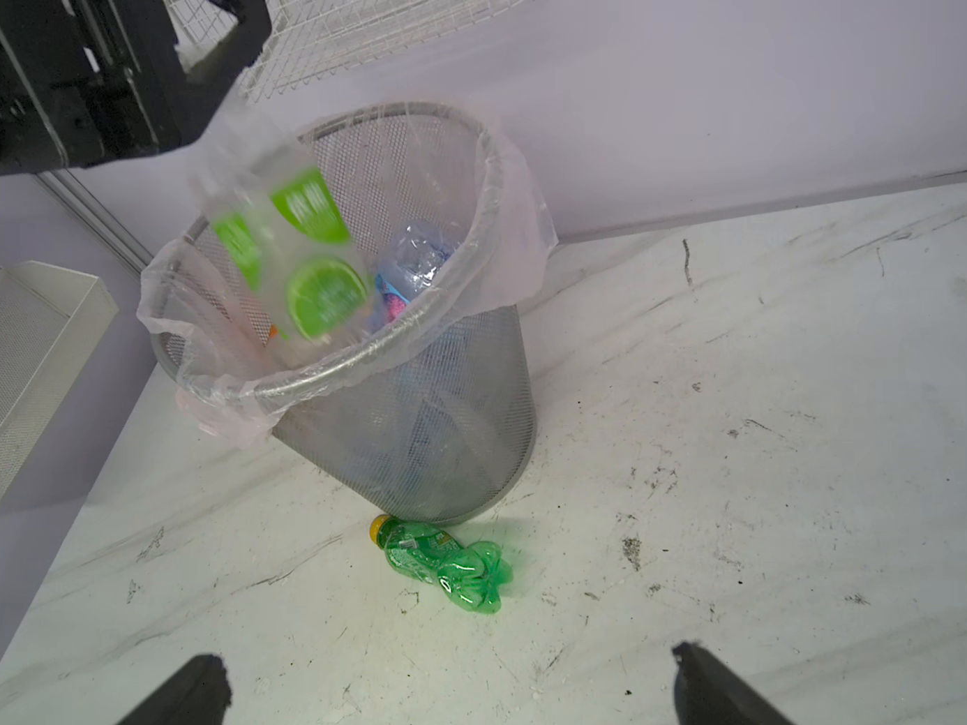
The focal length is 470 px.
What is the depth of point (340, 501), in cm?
54.5
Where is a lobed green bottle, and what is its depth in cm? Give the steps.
Location: (425, 553)
Edge pixels: (379, 547), (505, 583)
Size in the image = √((505 - 379)² + (583 - 547)²) = 131 px
True size ≈ 11.5 cm
Depth = focal length × true size / size in the image = 470 × 11.5 / 131 = 41.3 cm
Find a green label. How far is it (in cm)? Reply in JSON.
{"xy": [305, 202], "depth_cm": 28.1}
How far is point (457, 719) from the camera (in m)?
0.40
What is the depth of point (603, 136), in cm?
54.6
